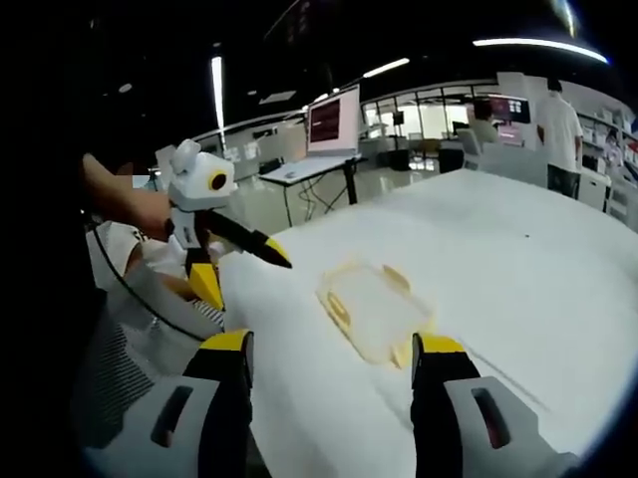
Is the spot at <430, 202> or is the spot at <437, 100> the farther one from the camera? Format: JSON
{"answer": "spot at <437, 100>"}
How do the spot at <439, 276> and the spot at <315, 153> compare, which is closer to the camera? Format: JSON
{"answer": "spot at <439, 276>"}
From the spot at <439, 276>, how far is the spot at <224, 103>? Measure in cm. Format: JSON
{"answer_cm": 562.8}
Tell me how far it is between the spot at <437, 100> and the spot at <430, 202>. Measure in cm. Format: JSON
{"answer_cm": 562.2}
Okay, the spot at <224, 103> versus the spot at <208, 197>: which one's closer to the camera? Format: JSON
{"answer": "spot at <208, 197>"}
Could you check if the spot at <244, 347> is closer to the camera than 4 centimeters? Format: JSON
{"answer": false}
